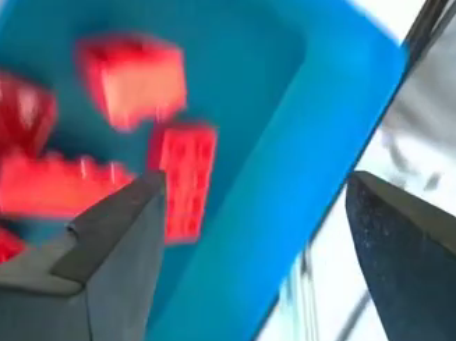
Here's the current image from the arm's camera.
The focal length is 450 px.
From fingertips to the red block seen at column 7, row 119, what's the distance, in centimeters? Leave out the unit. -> 14.0
